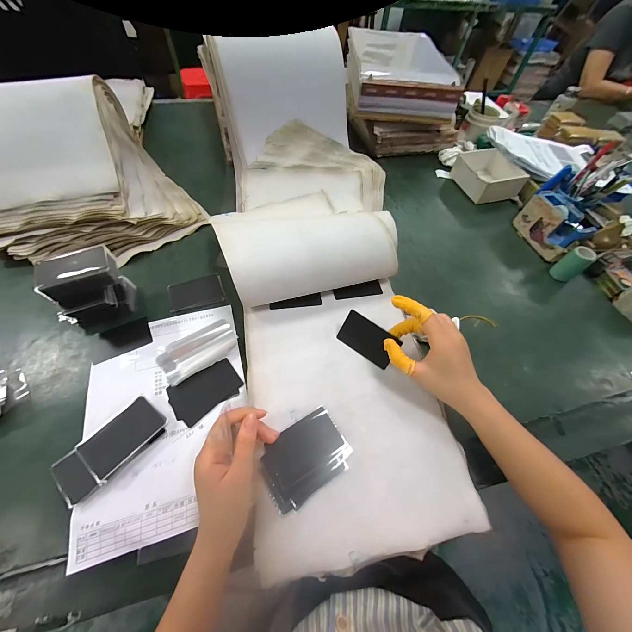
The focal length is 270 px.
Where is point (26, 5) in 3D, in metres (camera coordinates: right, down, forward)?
(-0.734, -0.787, 0.685)

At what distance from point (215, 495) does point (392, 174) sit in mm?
786

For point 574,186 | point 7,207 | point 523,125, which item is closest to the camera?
point 7,207

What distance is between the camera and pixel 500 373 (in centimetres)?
44.2

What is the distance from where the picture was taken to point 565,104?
895mm

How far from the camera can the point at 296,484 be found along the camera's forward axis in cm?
30.3

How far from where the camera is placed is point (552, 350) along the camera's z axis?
45.8 centimetres

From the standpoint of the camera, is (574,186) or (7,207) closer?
(7,207)

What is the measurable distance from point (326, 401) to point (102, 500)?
0.933ft

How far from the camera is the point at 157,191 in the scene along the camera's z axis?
0.587 metres

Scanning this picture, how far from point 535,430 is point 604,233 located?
47.2 cm

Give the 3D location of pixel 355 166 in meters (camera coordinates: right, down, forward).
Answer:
(0.090, -0.343, 0.621)

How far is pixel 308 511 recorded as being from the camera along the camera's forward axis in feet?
0.960

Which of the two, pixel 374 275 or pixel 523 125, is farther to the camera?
pixel 523 125

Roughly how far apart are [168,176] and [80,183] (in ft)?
0.645

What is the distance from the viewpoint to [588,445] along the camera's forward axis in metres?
0.394

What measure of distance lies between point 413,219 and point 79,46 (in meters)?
1.094

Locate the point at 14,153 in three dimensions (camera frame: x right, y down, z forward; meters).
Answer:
(-0.523, -0.282, 0.469)

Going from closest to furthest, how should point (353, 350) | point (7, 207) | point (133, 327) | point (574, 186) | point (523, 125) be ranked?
point (353, 350) < point (133, 327) < point (7, 207) < point (574, 186) < point (523, 125)

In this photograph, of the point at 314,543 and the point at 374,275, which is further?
the point at 374,275

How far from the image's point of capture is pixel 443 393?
32.4cm

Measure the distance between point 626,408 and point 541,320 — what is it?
17.1 cm

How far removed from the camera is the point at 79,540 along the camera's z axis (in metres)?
0.296
